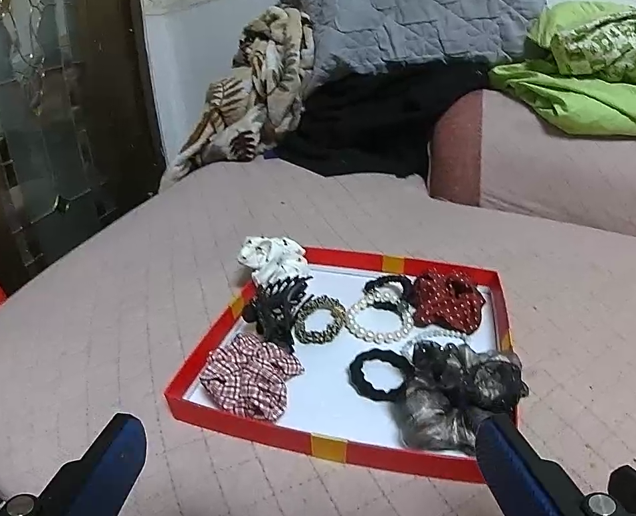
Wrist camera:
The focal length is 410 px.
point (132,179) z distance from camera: 1152 millimetres
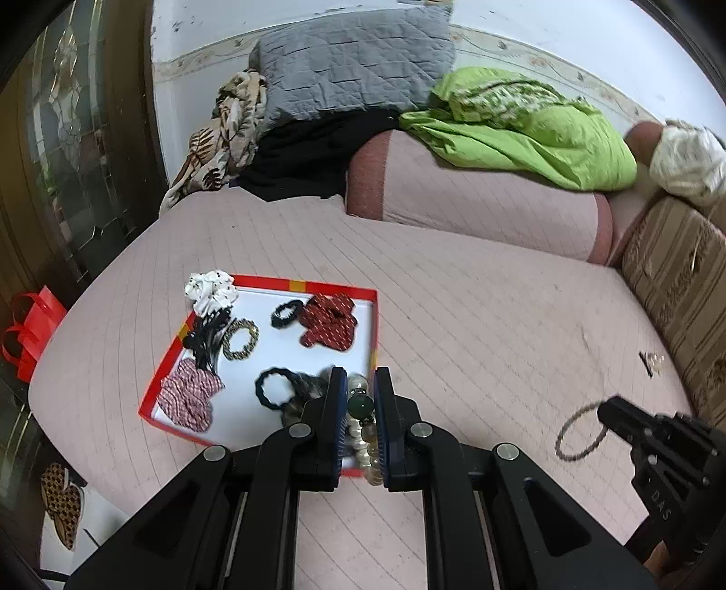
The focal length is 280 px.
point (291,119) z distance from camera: 646 millimetres
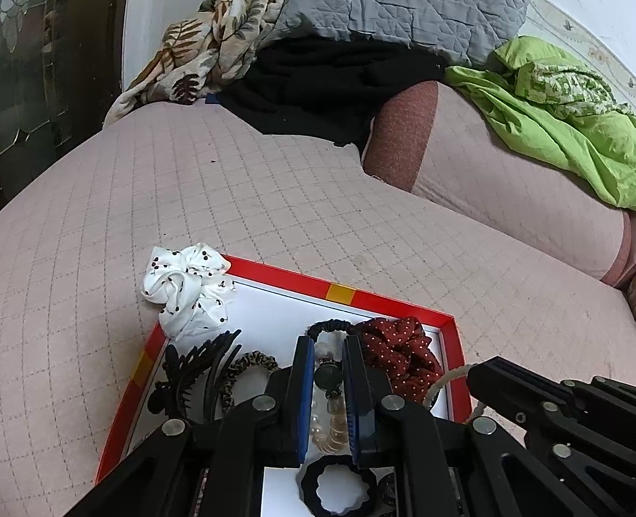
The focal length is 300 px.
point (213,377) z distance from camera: 185 millimetres
